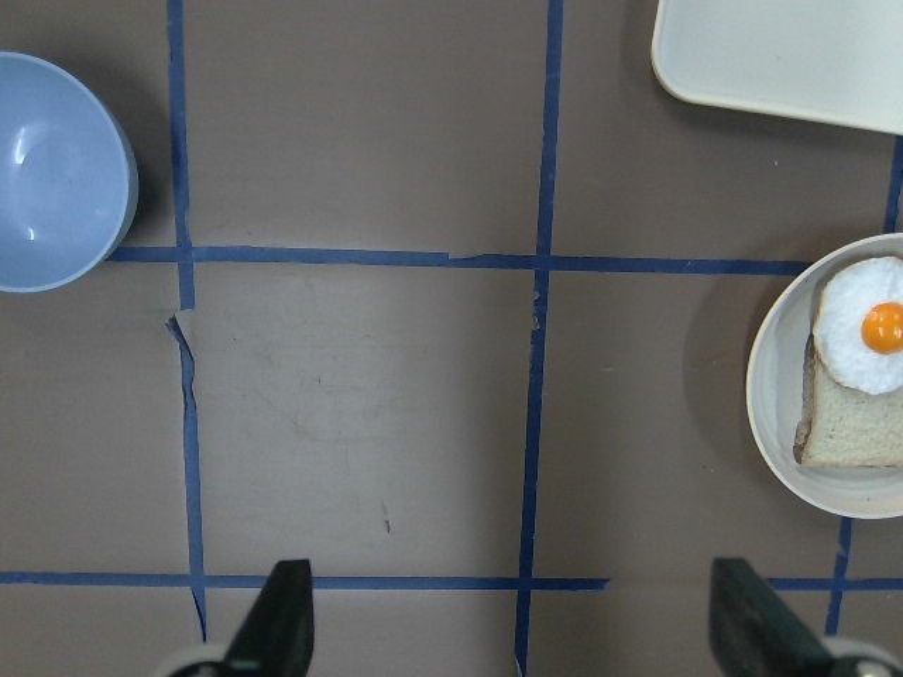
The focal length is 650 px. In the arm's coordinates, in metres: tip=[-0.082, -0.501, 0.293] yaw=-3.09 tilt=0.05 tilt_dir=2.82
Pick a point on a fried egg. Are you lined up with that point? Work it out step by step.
Fried egg: pixel (857, 330)
Going straight down, the gripper lands at: (458, 368)
Offset right in the image: about 0.265 m
Offset up in the image: about 0.023 m
Image right, in the arm's axes = (cos(yaw), sin(yaw)) = (cos(-3.09), sin(-3.09)) = (-0.999, -0.052)
Image up, in the arm's axes = (-sin(yaw), cos(yaw)) = (0.052, -0.999)
Move = offset right * image right + offset up * image up = 0.265 * (-0.999, -0.052) + 0.023 * (0.052, -0.999) = (-0.264, -0.037) m
Goal = tip + move = (-0.082, -0.501) + (-0.264, -0.037) = (-0.346, -0.538) m
Distance to move = sqrt((-0.264)^2 + (-0.037)^2) = 0.267 m
Lined up (within 0.02 m)? 0.267 >= 0.02, so no
